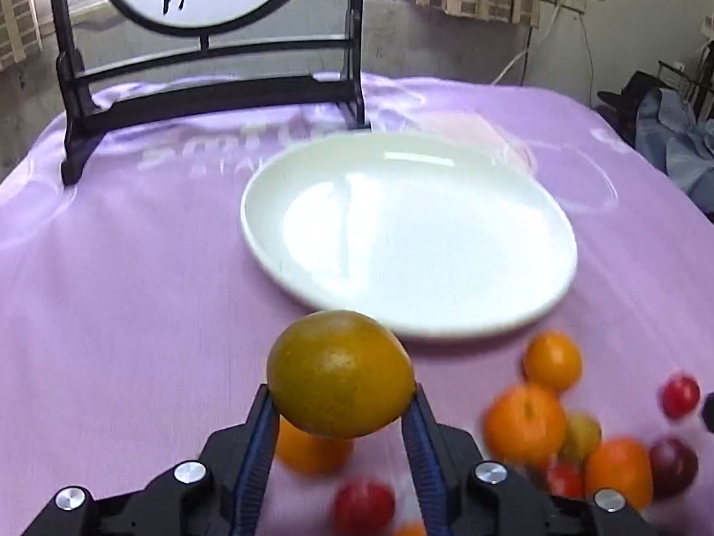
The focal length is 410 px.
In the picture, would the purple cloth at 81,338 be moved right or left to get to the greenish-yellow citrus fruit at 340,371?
right
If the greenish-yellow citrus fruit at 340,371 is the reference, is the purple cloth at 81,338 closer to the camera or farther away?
farther
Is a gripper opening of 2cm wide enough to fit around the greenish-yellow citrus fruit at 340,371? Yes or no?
no
